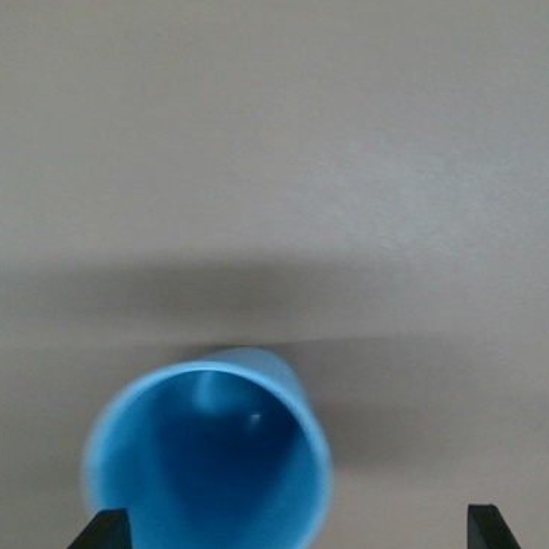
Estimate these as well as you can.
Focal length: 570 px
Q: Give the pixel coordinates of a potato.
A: can't see any potato
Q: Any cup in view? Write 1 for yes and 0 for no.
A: 1
